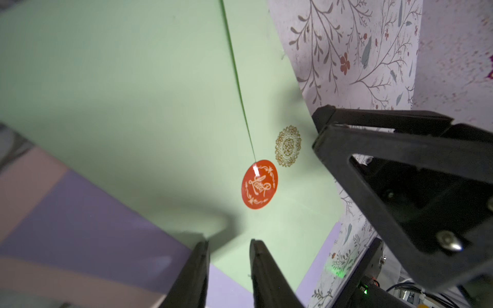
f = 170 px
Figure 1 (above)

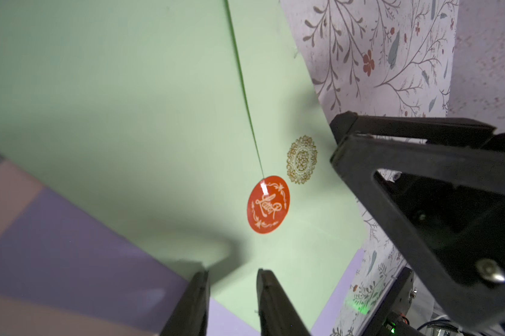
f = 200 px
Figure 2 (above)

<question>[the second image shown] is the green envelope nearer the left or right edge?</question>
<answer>Left</answer>
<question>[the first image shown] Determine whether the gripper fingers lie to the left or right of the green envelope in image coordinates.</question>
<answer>Right</answer>
